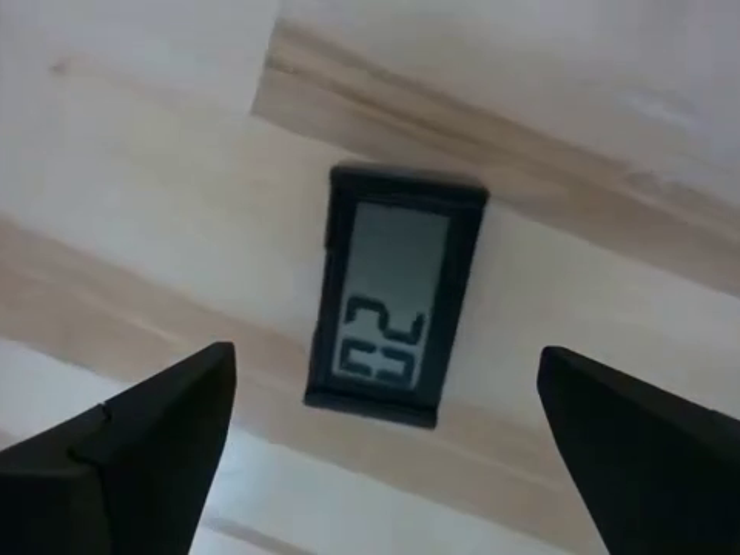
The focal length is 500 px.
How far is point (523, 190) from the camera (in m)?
0.122
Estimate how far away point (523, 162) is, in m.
0.120
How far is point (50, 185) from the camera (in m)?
0.136
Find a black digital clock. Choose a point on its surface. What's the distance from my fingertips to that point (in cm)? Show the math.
Where the fingertips would meet: at (390, 365), depth ≈ 10.9 cm
Black digital clock: at (392, 293), depth ≈ 12.4 cm
Ahead = object depth − fingertip depth = 12.4 − 10.9 = 1.5 cm
Right of the fingertips ≈ 0.2 cm
Down from the fingertips ≈ -1.5 cm
Total distance = √(ahead² + right² + down²) = √(1.5² + 0.2² + (-1.5)²) = 2.1 cm
